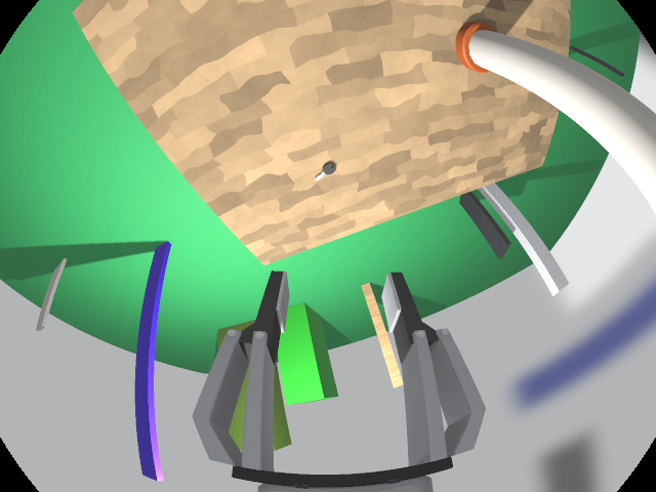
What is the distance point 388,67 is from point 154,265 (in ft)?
5.480

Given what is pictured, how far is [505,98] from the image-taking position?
0.306 metres

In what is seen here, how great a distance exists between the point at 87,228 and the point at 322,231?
1.804m

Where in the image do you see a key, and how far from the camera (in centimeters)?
(326,170), 38.2 centimeters

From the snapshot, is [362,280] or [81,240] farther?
[362,280]

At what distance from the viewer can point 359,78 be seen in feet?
0.883

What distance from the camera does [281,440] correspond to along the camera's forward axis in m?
1.900

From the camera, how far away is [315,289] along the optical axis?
2.335 meters

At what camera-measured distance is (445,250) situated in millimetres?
2337

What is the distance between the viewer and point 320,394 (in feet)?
6.274

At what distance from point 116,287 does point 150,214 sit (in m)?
1.190

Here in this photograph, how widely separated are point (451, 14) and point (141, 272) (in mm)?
2290

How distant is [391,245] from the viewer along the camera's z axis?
2017 mm

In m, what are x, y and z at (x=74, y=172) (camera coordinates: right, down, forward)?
(-1.497, -0.432, 0.758)

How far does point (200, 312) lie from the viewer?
2.251 meters

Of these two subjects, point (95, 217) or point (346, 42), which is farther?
point (95, 217)

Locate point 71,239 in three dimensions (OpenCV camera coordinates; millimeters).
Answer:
(-2013, -52, 1057)
